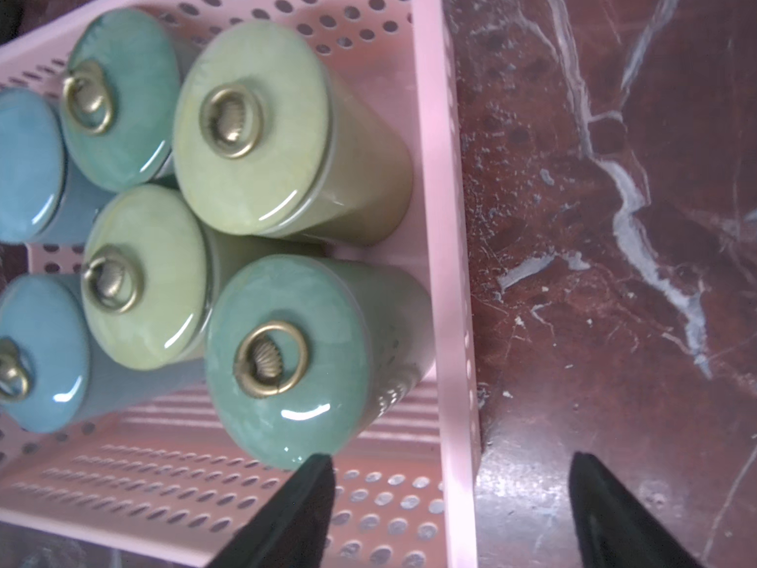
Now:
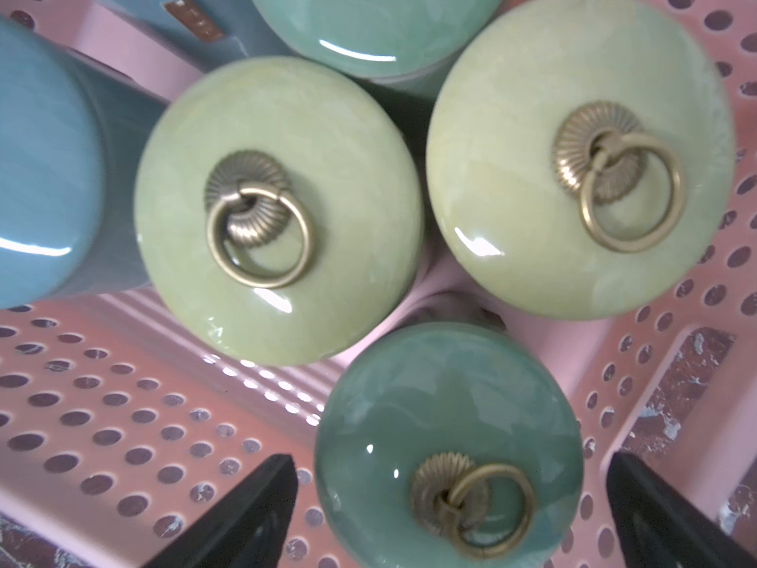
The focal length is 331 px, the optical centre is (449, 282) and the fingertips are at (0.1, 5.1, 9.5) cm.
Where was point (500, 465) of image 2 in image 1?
[273, 327]
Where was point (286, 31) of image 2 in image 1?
[111, 186]
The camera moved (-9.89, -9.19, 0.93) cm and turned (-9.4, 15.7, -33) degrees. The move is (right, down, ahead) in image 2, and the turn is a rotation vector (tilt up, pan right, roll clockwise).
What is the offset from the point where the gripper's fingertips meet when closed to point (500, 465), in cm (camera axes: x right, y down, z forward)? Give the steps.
Match in image 1: (273, 327)
Lens distortion: small
Corrected for the turn = (273, 327) rotated by (9.4, -15.7, 33) degrees = (155, 121)
Shift in x = 155 − 500 = -345 px
Pixels from centre = 155 − 449 = -294 px
Depth = (focal length × move right − pixels from centre × move ahead) ÷ shift = (331 × (-9.89) − (-294) × 0.93) ÷ (-345) = (-3273.59 − (-273.42)) ÷ (-345) = -3000.17 ÷ (-345) = 8.7 cm
Right of the camera ≈ 1.4 cm
Down from the camera ≈ 4.5 cm
Offset = (right, down, depth) − fingertips = (1.4, 4.5, 8.7) − (0.1, 5.1, 9.5) = (1.3, -0.6, -0.8) cm
If I closed now, would that point be between the fingertips? yes
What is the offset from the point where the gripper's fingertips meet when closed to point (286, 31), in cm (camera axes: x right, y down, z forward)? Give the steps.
Match in image 1: (111, 186)
Lens distortion: small
Corrected for the turn = (111, 186) rotated by (9.4, -15.7, 33) degrees = (-13, -246)
Shift in x = -13 − 286 = -299 px
Pixels from centre = -13 − 449 = -462 px
Depth = (focal length × move right − pixels from centre × move ahead) ÷ shift = (331 × (-9.89) − (-462) × 0.93) ÷ (-299) = (-3273.59 − (-429.66)) ÷ (-299) = -2843.93 ÷ (-299) = 9.5 cm
Right of the camera ≈ -4.7 cm
Down from the camera ≈ -6.7 cm
Offset = (right, down, depth) − fingertips = (-4.7, -6.7, 9.5) − (0.1, 5.1, 9.5) = (-4.8, -11.8, 0.0) cm
If I closed now, would that point be between the fingertips? no
